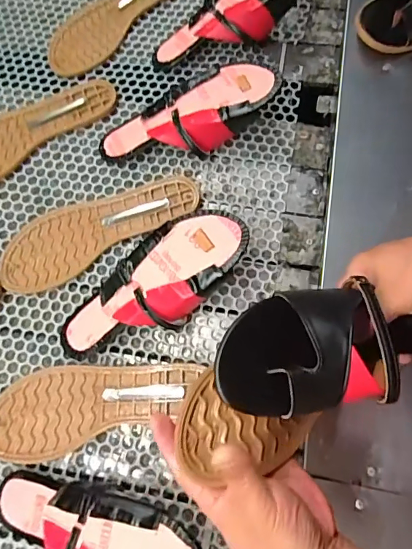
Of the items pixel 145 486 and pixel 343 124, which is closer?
pixel 145 486

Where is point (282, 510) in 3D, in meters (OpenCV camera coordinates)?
(0.051, 0.153, 0.302)

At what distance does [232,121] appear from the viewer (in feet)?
1.62

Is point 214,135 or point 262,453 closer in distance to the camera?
point 262,453

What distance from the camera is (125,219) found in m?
0.53

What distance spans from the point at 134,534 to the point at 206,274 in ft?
0.80

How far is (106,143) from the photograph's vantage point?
547mm

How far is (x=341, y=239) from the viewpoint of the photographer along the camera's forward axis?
506 mm

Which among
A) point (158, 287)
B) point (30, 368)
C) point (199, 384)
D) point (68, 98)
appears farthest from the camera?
point (68, 98)

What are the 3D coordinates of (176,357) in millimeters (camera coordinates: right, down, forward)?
(-33, 93, 511)

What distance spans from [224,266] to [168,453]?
0.609 ft

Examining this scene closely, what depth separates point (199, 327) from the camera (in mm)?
515

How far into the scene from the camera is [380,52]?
0.52m

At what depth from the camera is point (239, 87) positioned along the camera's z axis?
0.50 m

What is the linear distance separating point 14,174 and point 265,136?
34.1 centimetres

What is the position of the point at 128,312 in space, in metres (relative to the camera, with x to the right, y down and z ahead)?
(-0.085, 0.039, 0.479)

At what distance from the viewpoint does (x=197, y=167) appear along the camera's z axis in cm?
54.5

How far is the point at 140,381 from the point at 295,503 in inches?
9.17

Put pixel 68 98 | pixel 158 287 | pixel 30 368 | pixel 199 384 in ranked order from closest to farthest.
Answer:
1. pixel 199 384
2. pixel 158 287
3. pixel 30 368
4. pixel 68 98

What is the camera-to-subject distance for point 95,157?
55.9 cm

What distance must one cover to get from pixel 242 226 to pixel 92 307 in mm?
198

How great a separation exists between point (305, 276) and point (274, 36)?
0.36m

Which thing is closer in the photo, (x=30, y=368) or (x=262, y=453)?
(x=262, y=453)
